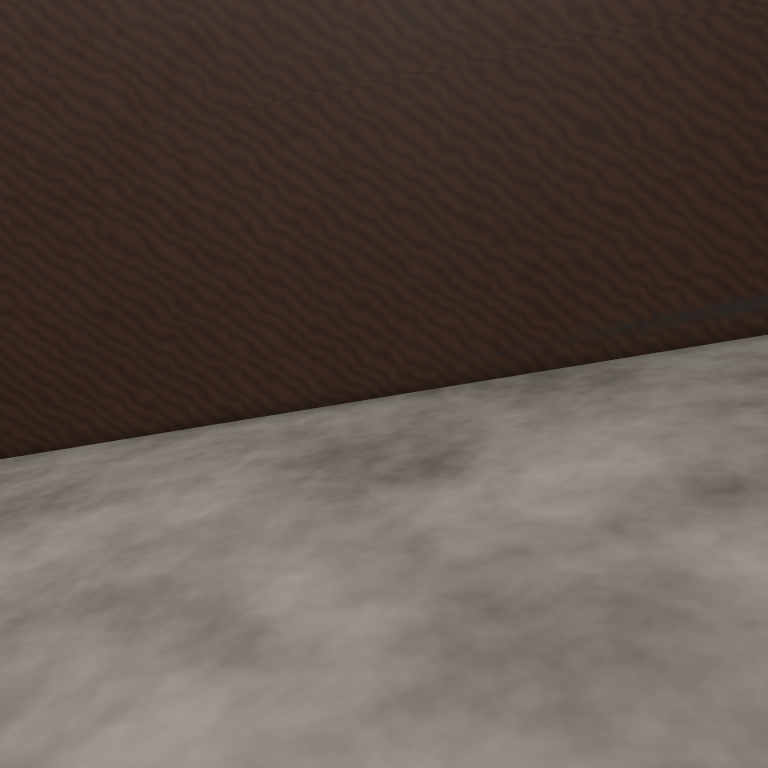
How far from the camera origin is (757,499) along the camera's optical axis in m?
0.765

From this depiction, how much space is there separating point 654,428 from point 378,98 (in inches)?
31.83

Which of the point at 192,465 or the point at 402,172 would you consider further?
the point at 402,172

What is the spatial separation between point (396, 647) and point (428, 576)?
0.396ft

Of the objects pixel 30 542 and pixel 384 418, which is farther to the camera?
pixel 384 418

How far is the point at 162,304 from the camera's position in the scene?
4.938 feet

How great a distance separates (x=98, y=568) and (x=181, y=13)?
1044 millimetres

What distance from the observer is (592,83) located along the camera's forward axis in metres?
1.359

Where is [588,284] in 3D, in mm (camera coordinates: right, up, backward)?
(407, 198, -1443)

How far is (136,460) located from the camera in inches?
54.52

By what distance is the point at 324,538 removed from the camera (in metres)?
0.870

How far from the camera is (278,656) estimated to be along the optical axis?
0.640m

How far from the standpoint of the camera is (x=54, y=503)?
3.969ft

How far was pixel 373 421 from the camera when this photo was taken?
4.421 ft

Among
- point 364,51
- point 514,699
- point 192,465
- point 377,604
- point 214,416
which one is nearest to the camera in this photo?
point 514,699

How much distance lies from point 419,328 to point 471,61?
1.690ft

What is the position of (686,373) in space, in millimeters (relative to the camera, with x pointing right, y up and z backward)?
(534, 19, -1280)

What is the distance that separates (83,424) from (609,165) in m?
1.212

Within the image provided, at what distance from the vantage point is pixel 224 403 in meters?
1.546

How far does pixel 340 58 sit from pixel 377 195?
0.857 ft

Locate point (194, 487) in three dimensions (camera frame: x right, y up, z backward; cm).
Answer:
(-30.2, -16.5, -115.6)

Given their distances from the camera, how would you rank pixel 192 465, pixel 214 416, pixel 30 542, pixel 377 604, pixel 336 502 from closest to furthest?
pixel 377 604
pixel 336 502
pixel 30 542
pixel 192 465
pixel 214 416

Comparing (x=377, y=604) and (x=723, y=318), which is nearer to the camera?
(x=377, y=604)
